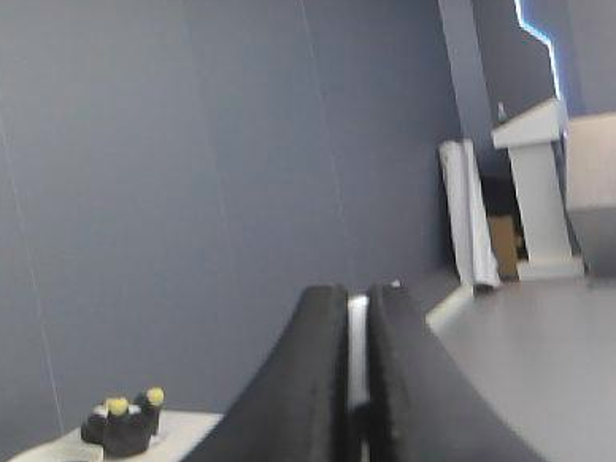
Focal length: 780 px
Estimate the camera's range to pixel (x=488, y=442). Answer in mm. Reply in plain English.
The depth of pixel (x=488, y=442) is 80mm.

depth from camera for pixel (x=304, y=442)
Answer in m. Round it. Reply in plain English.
Seen from the camera, pixel (x=304, y=442) lies at a depth of 0.08m.

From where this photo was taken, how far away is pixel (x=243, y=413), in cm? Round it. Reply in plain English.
From the lens, pixel (x=243, y=413) is about 9cm away.

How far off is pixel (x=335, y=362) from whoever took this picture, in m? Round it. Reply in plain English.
Pixel (x=335, y=362) has a depth from the camera of 0.10m.

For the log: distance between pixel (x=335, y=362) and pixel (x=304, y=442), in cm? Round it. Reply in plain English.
A straight line from pixel (x=335, y=362) to pixel (x=304, y=442) would be 2cm long.

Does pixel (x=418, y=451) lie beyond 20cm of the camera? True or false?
false

